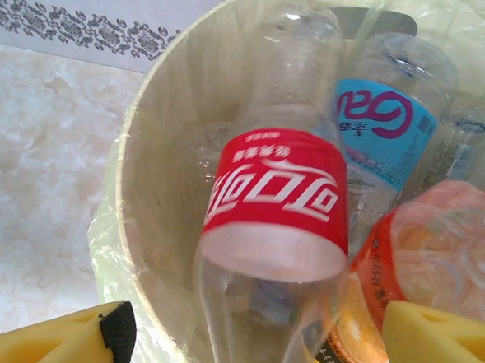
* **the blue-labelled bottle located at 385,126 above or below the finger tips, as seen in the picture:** above
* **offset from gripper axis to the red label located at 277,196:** right by 0.3 inches, then up by 0.9 inches
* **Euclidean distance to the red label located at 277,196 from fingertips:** 1.6 inches
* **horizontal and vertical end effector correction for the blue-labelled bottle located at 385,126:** right by 2.7 inches, then up by 1.2 inches
